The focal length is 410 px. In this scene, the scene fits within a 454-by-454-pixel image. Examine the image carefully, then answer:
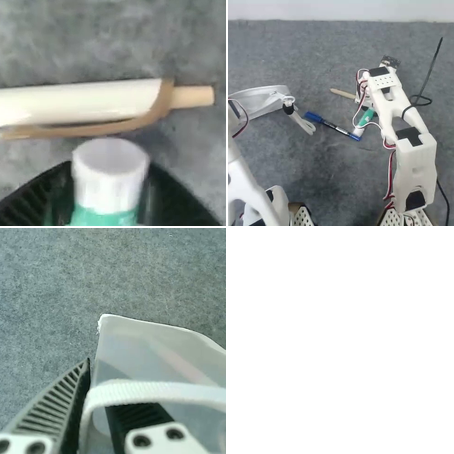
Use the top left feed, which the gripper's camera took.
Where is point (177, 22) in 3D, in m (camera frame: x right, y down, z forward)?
(0.017, -0.024, 0.109)

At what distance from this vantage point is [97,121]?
0.365 ft

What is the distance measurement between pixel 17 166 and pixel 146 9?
0.204ft

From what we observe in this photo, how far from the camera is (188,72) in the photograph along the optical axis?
11.4 centimetres

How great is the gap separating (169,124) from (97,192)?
0.03 m

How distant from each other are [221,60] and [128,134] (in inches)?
1.33

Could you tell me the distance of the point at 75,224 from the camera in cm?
11.8

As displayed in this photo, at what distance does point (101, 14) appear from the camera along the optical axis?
109 millimetres

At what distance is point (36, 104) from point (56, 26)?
0.86 inches

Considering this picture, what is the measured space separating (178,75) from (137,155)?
25 millimetres

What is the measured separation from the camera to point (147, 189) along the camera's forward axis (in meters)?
0.12

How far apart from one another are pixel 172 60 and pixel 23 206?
56 millimetres

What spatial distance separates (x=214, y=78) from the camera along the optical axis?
0.375ft

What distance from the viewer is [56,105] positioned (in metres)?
0.11

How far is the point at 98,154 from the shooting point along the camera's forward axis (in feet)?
0.37

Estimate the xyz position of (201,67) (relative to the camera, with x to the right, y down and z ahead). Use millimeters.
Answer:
(25, -13, 113)

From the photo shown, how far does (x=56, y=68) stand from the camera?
11.5 cm

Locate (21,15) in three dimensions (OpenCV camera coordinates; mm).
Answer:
(-25, -26, 110)
